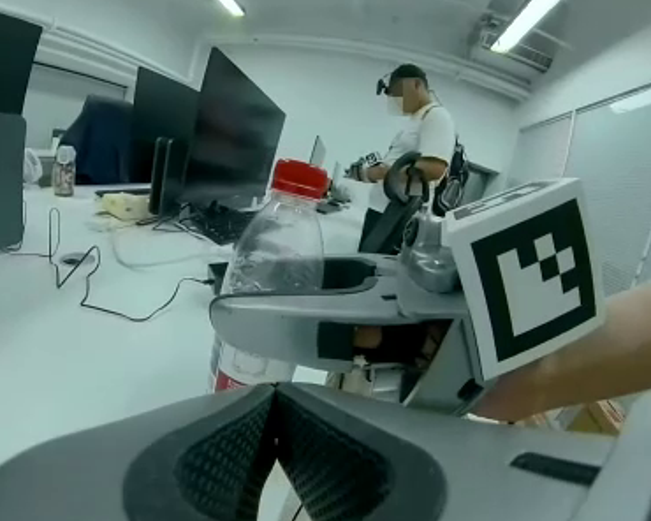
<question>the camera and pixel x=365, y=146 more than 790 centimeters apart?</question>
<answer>No.</answer>
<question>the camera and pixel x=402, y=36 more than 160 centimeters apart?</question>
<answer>Yes.</answer>
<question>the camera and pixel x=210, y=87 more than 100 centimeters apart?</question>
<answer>No.</answer>
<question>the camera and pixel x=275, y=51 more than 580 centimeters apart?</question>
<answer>No.</answer>
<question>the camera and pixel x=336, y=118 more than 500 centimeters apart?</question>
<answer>No.</answer>
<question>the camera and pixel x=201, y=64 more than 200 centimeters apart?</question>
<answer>Yes.</answer>
